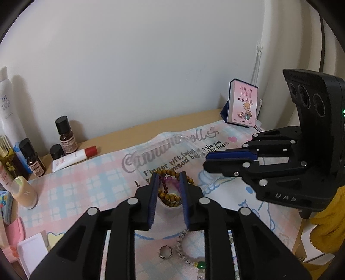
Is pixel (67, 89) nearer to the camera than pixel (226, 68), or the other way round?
Pixel (67, 89)

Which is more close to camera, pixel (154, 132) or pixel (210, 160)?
Pixel (210, 160)

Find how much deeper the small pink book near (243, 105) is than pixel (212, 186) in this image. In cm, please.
~16.8 cm

